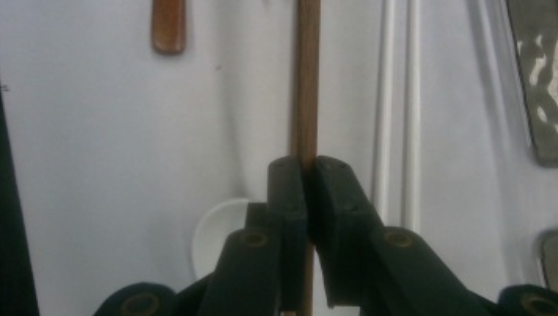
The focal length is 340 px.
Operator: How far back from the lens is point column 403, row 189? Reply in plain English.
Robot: From the lens, point column 403, row 189 is about 18.3cm away.
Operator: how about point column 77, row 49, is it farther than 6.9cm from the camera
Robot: yes
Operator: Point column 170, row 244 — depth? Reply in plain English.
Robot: Relative to the camera, point column 170, row 244 sits at a depth of 16.4cm.
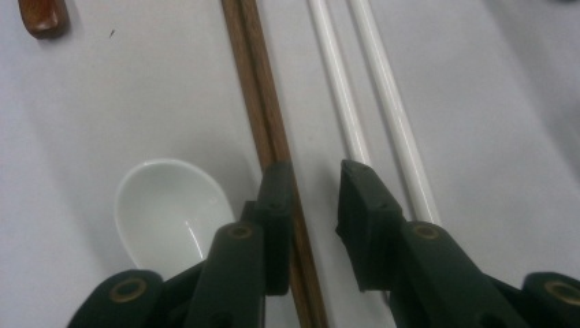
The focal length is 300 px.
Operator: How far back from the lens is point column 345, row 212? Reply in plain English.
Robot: From the lens, point column 345, row 212 is about 8.9cm away.
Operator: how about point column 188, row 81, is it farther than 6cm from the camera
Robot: yes
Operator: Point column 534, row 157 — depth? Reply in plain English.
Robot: Relative to the camera, point column 534, row 157 sits at a depth of 11.8cm.
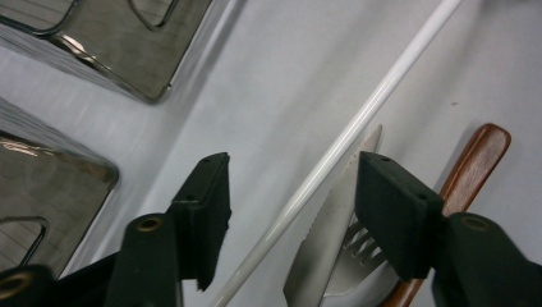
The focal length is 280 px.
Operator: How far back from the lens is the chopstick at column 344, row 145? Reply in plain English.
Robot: From the lens, the chopstick at column 344, row 145 is about 15.7cm away.
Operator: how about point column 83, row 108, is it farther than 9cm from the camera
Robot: yes
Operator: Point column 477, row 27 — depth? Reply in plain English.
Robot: Relative to the camera, point column 477, row 27 sits at a depth of 16.0cm.
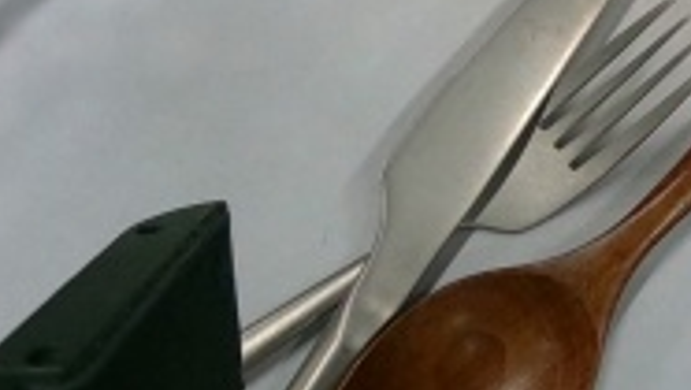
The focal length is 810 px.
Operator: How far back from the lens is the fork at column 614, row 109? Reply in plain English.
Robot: From the lens, the fork at column 614, row 109 is about 17.4cm away.
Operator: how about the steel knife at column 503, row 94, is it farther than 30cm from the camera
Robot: no
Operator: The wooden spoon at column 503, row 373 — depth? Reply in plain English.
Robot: Relative to the camera, the wooden spoon at column 503, row 373 sits at a depth of 15.8cm.
